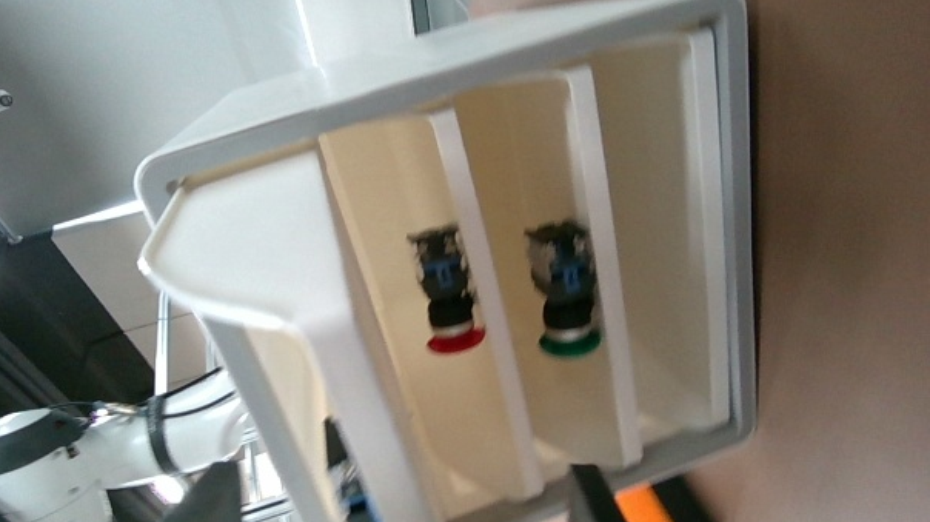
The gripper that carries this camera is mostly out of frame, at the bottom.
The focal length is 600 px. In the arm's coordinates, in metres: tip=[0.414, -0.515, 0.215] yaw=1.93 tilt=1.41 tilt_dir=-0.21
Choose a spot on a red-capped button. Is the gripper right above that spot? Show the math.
Red-capped button: at (448, 302)
Where the gripper would land: (431, 491)
Offset right in the picture: about -0.132 m (as if seen from straight overhead; perspective puts the point's pixel right of the landing spot)
Offset up in the picture: about -0.165 m (as if seen from straight overhead; perspective puts the point's pixel above the landing spot)
Picture right, in the arm's axes = (cos(yaw), sin(yaw)) = (cos(1.93), sin(1.93)) = (-0.352, 0.936)
Picture up, in the arm's axes = (-sin(yaw), cos(yaw)) = (-0.936, -0.352)
Move = offset right * picture right + offset up * picture up = -0.132 * (-0.352, 0.936) + (-0.165) * (-0.936, -0.352) = (0.201, -0.065) m
New position = tip + move = (0.414, -0.515) + (0.201, -0.065) = (0.615, -0.580) m
Length of the move = sqrt(0.201^2 + (-0.065)^2) = 0.211 m
Lined up (within 0.02 m)? 0.211 >= 0.02, so no
